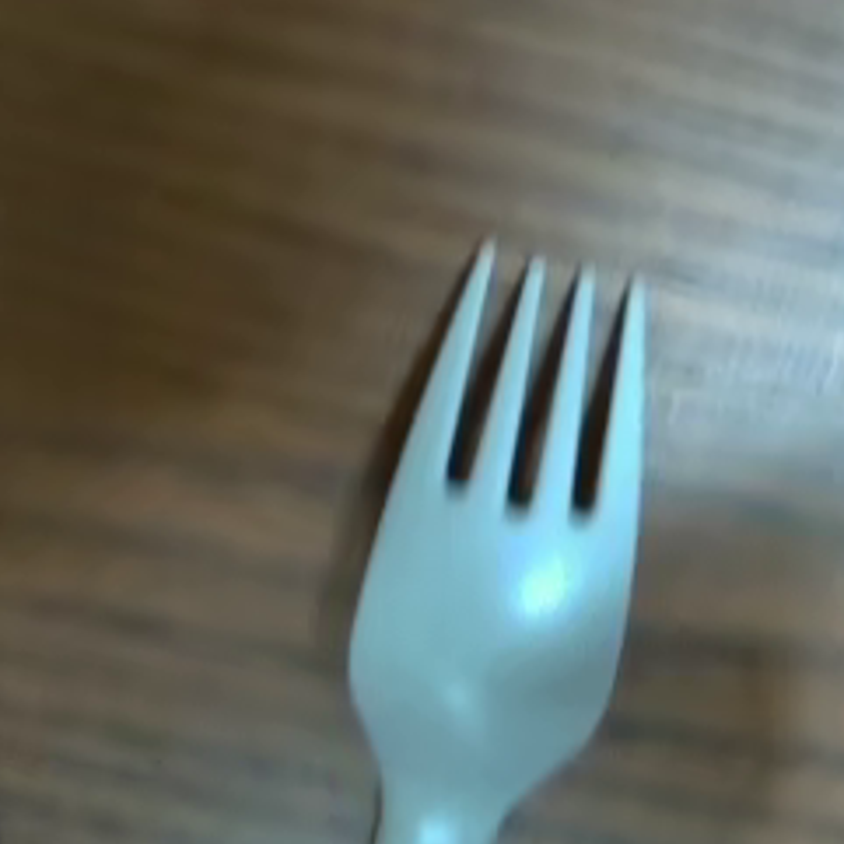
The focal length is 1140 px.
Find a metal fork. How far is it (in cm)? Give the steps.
Pixel: (492, 621)
Opposite edges: (360, 615), (613, 671)
Apparent size = √((613 − 360)² + (671 − 615)²) = 259 px
Real size ≈ 2.7 cm
Distance = focal length × real size ÷ apparent size = 1140 × 2.7 ÷ 259 = 11.9 cm
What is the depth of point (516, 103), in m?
0.116
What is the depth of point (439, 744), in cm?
11.4
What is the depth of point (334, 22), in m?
0.116
